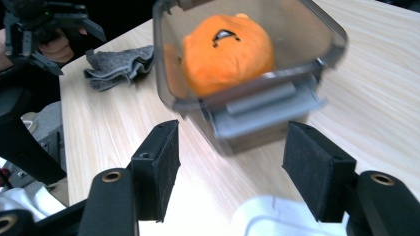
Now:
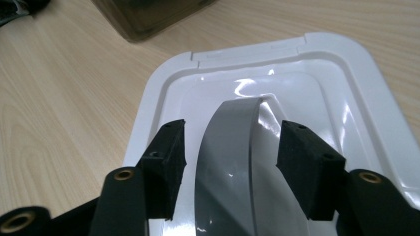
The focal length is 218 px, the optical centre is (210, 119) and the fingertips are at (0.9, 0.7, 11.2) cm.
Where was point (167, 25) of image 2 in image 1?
[251, 146]
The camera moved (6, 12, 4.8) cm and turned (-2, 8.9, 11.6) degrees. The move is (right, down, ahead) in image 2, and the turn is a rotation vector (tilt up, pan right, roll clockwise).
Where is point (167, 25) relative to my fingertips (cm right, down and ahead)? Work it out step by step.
In image 1: (251, 146)
Lens distortion: small
Without the rotation = (251, 146) rotated by (2, -8.9, -11.6) degrees = (221, 133)
Parallax in y = 133 - 25 = 108 px
Pixels from centre = 133 - 119 = 14 px
Depth = (focal length * move down - pixels from centre * move ahead) / parallax = (218 * 12 - 14 * 4.8) / 108 = (2616 - 67.2) / 108 = 2548.8 / 108 = 23.6 cm
Right of the camera = (x - centre x) * depth / focal length = (167 - 210) * 23.6 / 218 = -4.7 cm
Down from the camera = (y - centre y) * depth / focal length = (25 - 119) * 23.6 / 218 = -10.2 cm
Offset = (right, down, depth) - fingertips = (-4.7, -10.2, 23.6) - (0.9, 0.7, 11.2) = (-5.6, -10.9, 12.4) cm
Between the fingers? no
